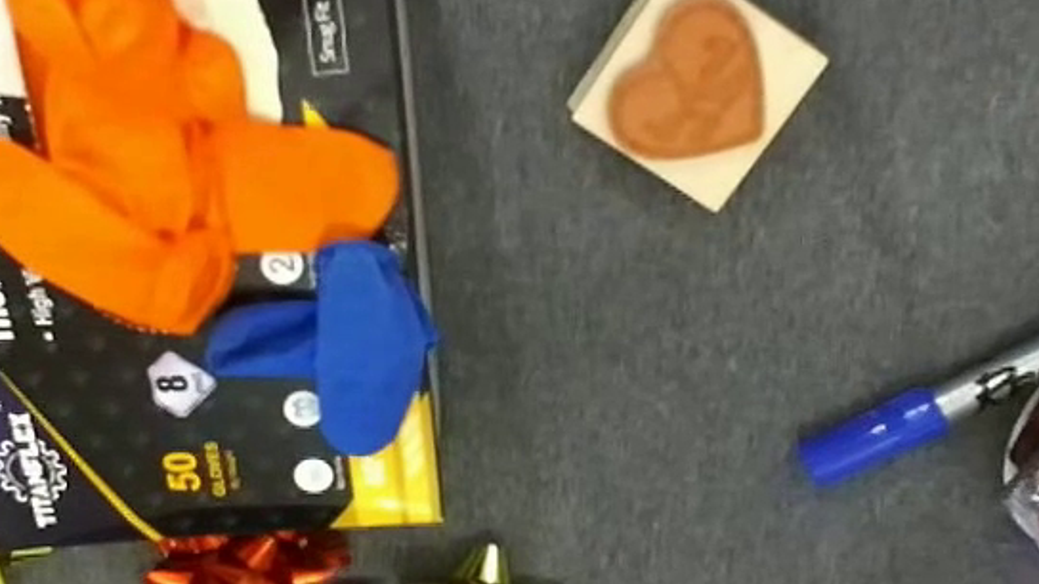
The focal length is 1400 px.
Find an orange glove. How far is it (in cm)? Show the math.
Pixel: (140, 153)
Edges: (29, 272), (225, 40)
Span in pixels = √((225 - 29)² + (272 - 40)²) = 304 px
Physical span ≈ 7.6 cm
Depth = focal length × physical span / span in pixels = 1400 × 7.6 / 304 = 35.0 cm
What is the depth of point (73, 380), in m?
0.37
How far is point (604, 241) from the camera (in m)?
0.42
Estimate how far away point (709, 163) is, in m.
0.38
